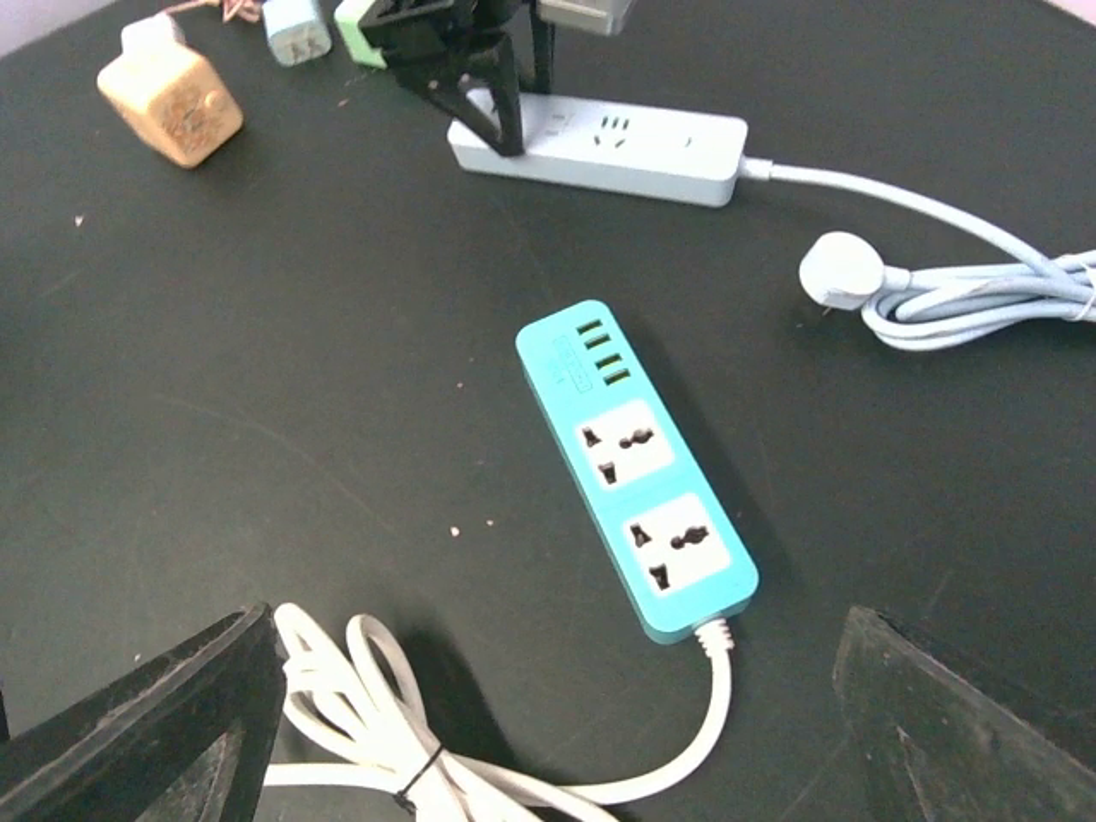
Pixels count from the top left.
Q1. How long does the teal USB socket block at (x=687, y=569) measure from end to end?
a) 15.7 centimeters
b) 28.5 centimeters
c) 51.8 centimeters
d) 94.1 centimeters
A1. a)

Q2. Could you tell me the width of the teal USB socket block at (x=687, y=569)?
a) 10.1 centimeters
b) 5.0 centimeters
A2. b)

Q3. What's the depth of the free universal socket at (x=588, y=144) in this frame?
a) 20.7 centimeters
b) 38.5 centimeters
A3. b)

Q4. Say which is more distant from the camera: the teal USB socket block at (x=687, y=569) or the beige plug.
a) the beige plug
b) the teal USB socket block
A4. a)

